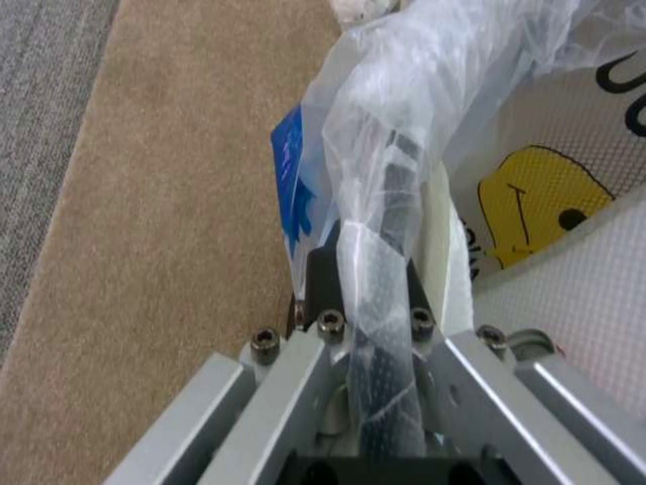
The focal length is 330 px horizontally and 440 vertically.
Measure the straight-line distance from the surface at column 132, row 189 to the surface at column 456, row 56. Give it in centimetres. No need to be exact. Format: JSON
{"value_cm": 40}

Measure the straight-line distance from the surface at column 492, row 30 to the surface at column 110, row 363. Give it in centimetres. No need to be exact. Format: JSON
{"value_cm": 39}

Measure the straight-line distance from the surface at column 434, row 94 to the surface at column 272, row 222. Give it in centimetres. No need to be exact. Format: JSON
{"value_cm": 33}

Which of the surface at column 456, row 56 and the surface at column 110, row 363 is the camera farther from? Format: JSON
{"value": "surface at column 110, row 363"}

the depth at the surface at column 434, row 94? Give it in centimetres. No need to be exact. Format: JSON
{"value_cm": 11}

